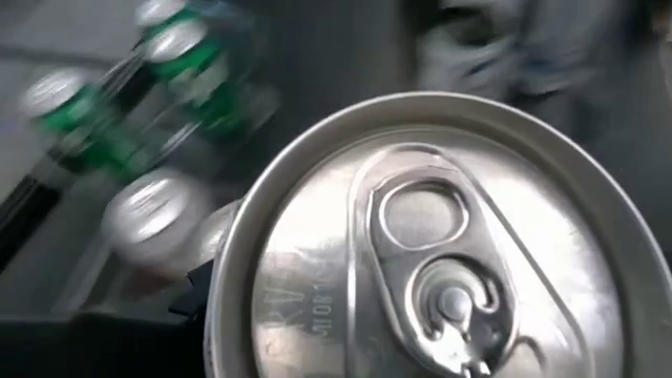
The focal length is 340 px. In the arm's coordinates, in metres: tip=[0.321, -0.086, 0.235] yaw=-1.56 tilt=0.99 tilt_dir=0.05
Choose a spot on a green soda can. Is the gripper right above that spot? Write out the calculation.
Green soda can: at (64, 104)
Where the gripper would land: (370, 372)
Gap right in the picture ≈ -0.290 m
Gap up in the picture ≈ 0.218 m
Picture right, in the arm's axes = (cos(yaw), sin(yaw)) = (cos(-1.56), sin(-1.56)) = (0.011, -1.000)
Picture up, in the arm's axes = (-sin(yaw), cos(yaw)) = (1.000, 0.011)
Move = gap right × picture right + gap up × picture up = -0.290 × (0.011, -1.000) + 0.218 × (1.000, 0.011) = (0.215, 0.292) m
Target = tip + move = (0.321, -0.086) + (0.215, 0.292) = (0.536, 0.206) m
Distance to move = √(0.215² + 0.292²) = 0.363 m
Lined up (within 0.02 m)? 0.363 ≥ 0.02, so no
